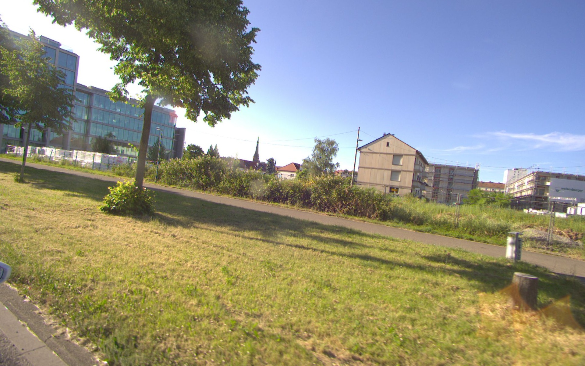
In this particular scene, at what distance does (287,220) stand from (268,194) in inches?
300

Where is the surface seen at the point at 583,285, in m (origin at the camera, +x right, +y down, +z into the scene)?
(6.68, 2.09, 6.94)

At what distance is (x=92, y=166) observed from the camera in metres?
33.4

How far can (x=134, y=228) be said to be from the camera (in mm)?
7587

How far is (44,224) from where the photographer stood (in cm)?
633

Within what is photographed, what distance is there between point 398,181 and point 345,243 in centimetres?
4834

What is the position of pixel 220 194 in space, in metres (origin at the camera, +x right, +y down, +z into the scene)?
(-5.17, 0.19, 21.16)

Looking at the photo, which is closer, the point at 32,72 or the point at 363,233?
the point at 363,233

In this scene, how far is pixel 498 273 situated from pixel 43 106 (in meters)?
18.4

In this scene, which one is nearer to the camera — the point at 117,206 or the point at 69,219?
the point at 69,219

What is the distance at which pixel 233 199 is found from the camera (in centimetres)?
1965

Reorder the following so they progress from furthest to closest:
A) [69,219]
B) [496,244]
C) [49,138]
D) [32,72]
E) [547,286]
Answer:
1. [49,138]
2. [32,72]
3. [496,244]
4. [69,219]
5. [547,286]

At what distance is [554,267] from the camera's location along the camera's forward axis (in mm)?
9109

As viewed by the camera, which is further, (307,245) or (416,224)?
(416,224)

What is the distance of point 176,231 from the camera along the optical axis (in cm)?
773

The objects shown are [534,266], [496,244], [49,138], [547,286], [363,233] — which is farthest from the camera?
[49,138]

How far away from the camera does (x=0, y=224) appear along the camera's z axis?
18.4ft

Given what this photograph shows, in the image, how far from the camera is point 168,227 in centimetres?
826

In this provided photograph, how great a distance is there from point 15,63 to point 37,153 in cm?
4071

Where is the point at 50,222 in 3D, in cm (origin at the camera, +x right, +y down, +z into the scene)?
(-539, 68, 667)

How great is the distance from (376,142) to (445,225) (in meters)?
43.2

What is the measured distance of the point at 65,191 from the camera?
1330cm

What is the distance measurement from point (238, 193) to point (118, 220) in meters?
12.7
